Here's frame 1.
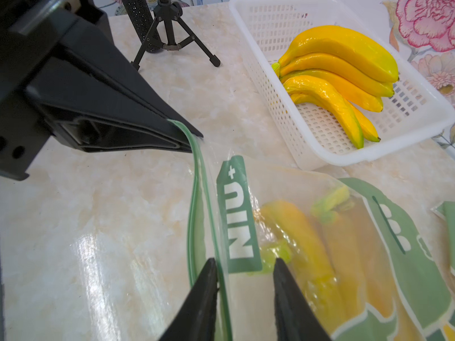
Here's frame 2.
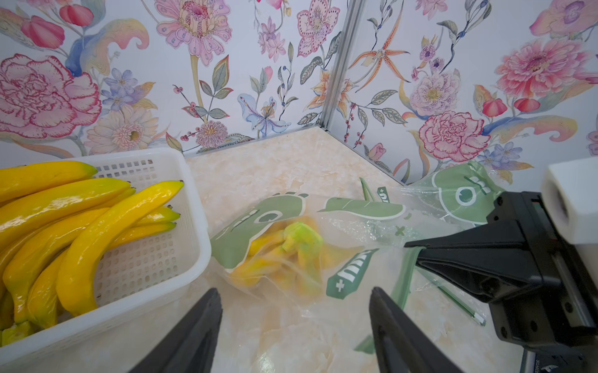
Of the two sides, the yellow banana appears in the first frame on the right.
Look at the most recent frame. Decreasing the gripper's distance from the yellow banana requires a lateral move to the left.
